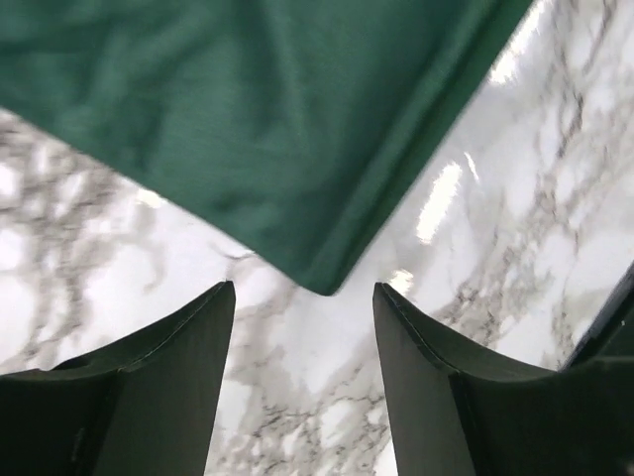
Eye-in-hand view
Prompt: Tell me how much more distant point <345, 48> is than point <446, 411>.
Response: 126 mm

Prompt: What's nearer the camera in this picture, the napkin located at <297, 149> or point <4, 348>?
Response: The napkin located at <297, 149>

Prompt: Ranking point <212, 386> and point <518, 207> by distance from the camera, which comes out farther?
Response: Point <518, 207>

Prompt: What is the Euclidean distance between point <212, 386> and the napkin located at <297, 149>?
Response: 132 mm

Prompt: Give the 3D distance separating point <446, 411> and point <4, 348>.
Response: 322 mm

